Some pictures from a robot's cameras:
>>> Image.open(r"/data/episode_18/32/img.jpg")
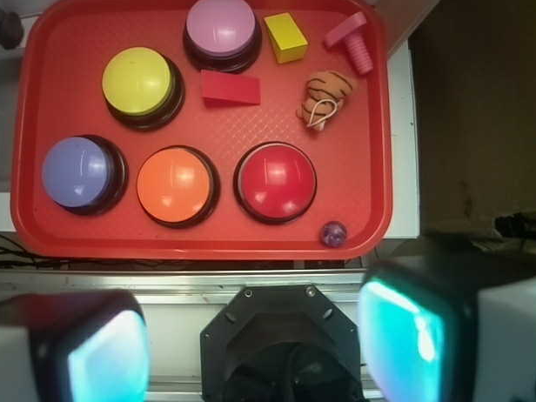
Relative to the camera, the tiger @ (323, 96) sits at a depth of 29.1 cm.
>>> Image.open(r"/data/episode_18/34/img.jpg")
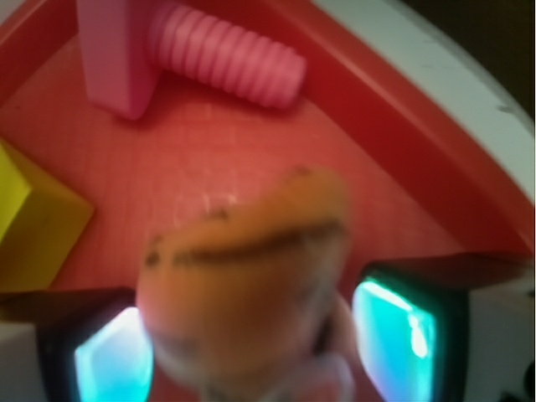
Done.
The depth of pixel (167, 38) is 9.1 cm.
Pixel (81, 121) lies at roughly 11.1 cm from the camera.
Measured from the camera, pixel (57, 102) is 11.2 cm away.
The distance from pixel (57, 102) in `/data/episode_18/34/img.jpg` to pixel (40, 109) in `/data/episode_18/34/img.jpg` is 0.8 cm.
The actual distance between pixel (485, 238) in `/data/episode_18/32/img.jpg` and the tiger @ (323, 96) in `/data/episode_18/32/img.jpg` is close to 25.2 cm.
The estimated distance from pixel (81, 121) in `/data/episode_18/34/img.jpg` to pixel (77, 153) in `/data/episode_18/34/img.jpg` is 1.4 cm.
